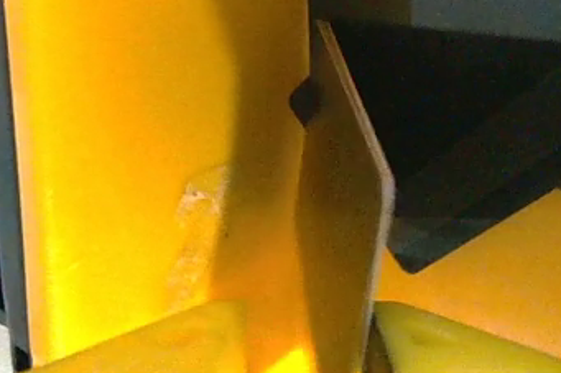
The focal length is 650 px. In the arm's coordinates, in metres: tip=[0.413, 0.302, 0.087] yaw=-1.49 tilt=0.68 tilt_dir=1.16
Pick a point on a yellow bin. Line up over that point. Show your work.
Yellow bin: at (155, 25)
Where the gripper would land: (465, 213)
Offset right in the image ≈ -0.048 m
Offset up in the image ≈ 0.042 m
Image right, in the arm's axes = (cos(yaw), sin(yaw)) = (cos(-1.49), sin(-1.49)) = (0.081, -0.997)
Image up, in the arm's axes = (-sin(yaw), cos(yaw)) = (0.997, 0.081)
Move = offset right * image right + offset up * image up = -0.048 * (0.081, -0.997) + 0.042 * (0.997, 0.081) = (0.038, 0.051) m
New position = tip + move = (0.413, 0.302) + (0.038, 0.051) = (0.451, 0.353) m
Length of the move = sqrt(0.038^2 + 0.051^2) = 0.064 m
Already lined up (within 0.02 m)? 0.064 >= 0.02, so no
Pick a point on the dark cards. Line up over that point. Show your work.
Dark cards: at (551, 25)
Where the gripper would land: (465, 213)
Offset right in the image ≈ 0.016 m
Offset up in the image ≈ 0.042 m
Image right, in the arm's axes = (cos(yaw), sin(yaw)) = (cos(-1.49), sin(-1.49)) = (0.081, -0.997)
Image up, in the arm's axes = (-sin(yaw), cos(yaw)) = (0.997, 0.081)
Move = offset right * image right + offset up * image up = 0.016 * (0.081, -0.997) + 0.042 * (0.997, 0.081) = (0.043, -0.013) m
New position = tip + move = (0.413, 0.302) + (0.043, -0.013) = (0.456, 0.289) m
Length of the move = sqrt(0.043^2 + (-0.013)^2) = 0.045 m
Already lined up (within 0.02 m)? 0.045 >= 0.02, so no
